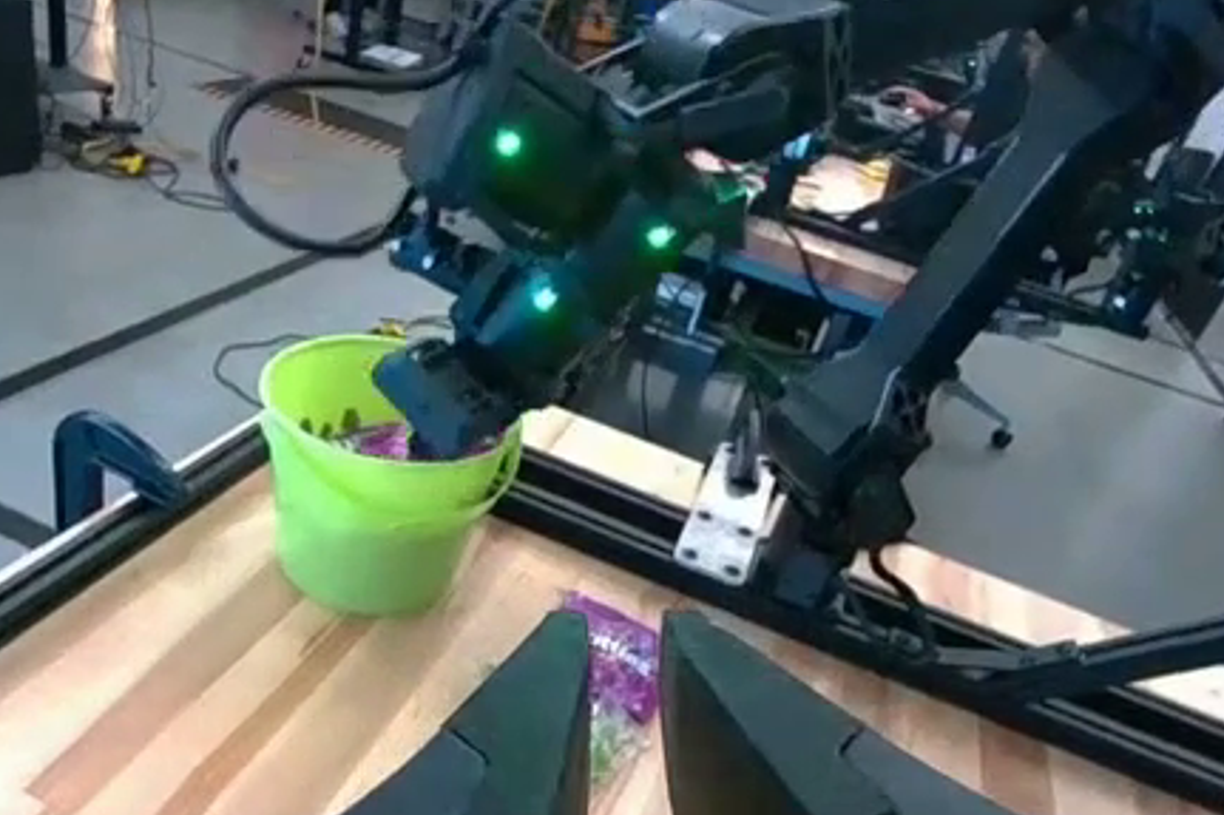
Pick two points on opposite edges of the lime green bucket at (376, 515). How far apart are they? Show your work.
True size ≈ 12.4 cm
Edges: (266, 417), (467, 534)
Apparent size = √((467 - 266)² + (534 - 417)²) = 233 px
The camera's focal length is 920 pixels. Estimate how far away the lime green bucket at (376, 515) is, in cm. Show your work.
Depth = focal length × true size / apparent size = 920 × 12.4 / 233 = 49.0 cm
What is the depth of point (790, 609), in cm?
60.4
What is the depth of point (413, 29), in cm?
587.5
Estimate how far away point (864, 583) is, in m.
0.646
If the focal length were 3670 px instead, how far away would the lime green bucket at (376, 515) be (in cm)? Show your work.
Depth = focal length × true size / apparent size = 3670 × 12.4 / 233 = 195.3 cm
